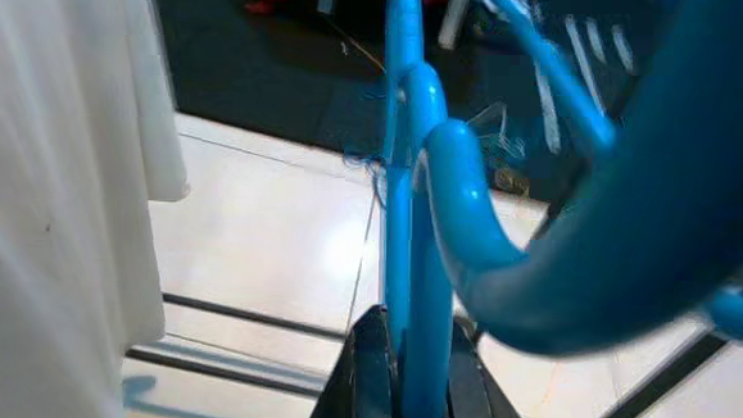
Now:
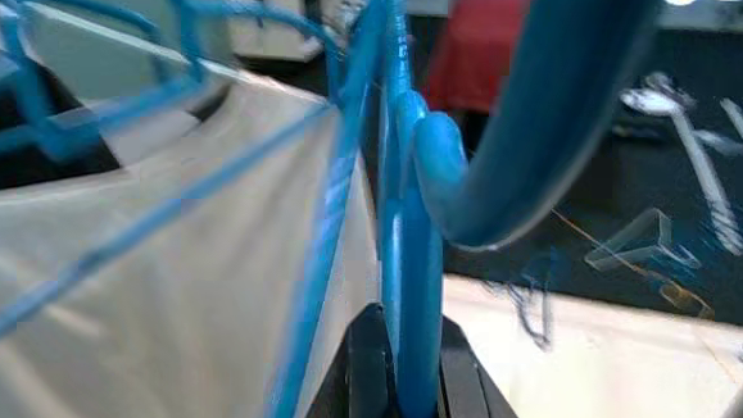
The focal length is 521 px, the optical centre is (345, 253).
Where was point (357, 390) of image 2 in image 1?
on the gripper
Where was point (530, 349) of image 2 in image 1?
[380, 215]
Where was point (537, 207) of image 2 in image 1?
on the gripper
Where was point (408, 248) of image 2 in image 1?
on the gripper
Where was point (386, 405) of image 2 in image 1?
on the gripper
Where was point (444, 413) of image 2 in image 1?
on the gripper
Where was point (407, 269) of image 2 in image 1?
on the gripper
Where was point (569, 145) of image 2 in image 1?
on the gripper
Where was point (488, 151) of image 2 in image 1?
on the gripper
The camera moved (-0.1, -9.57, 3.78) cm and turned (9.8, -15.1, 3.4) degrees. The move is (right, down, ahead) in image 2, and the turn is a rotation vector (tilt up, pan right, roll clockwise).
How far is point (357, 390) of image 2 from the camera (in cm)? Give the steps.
Match in image 1: it moves with the camera, so can't triangulate
Depth ≈ 7.3 cm
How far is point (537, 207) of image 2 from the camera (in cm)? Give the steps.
Match in image 1: it moves with the camera, so can't triangulate
Depth ≈ 5.7 cm
